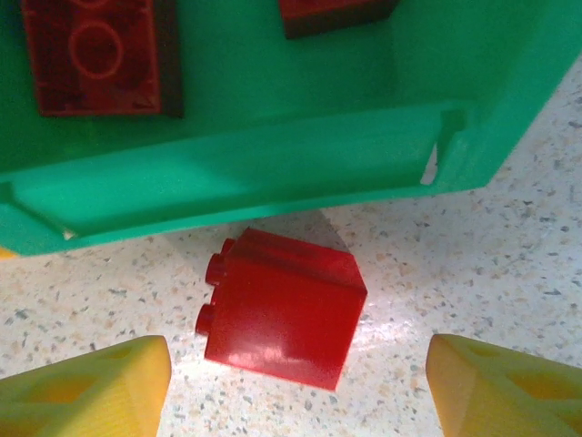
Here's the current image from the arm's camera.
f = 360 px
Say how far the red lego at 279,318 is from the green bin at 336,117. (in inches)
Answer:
2.1 in
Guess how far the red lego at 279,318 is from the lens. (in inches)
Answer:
3.7 in
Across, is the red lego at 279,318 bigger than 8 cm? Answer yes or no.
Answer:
no
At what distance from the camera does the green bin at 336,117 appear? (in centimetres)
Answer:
6.8 cm
